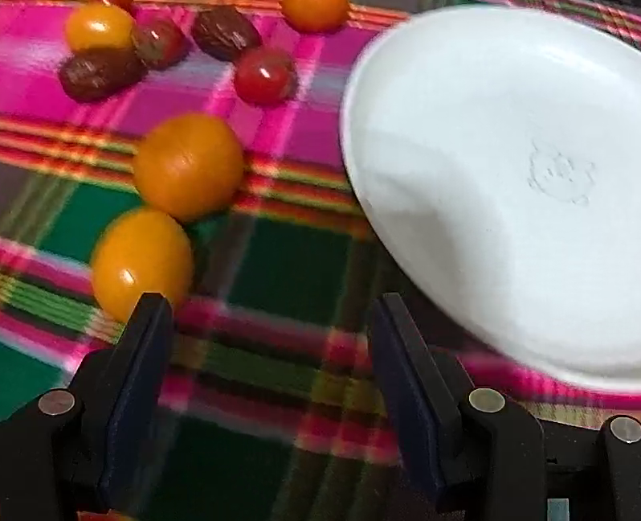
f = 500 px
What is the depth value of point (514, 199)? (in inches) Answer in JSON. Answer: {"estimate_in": 7.1}
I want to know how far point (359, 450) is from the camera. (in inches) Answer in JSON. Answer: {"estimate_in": 5.4}
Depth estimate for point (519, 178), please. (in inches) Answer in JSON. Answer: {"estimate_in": 7.3}
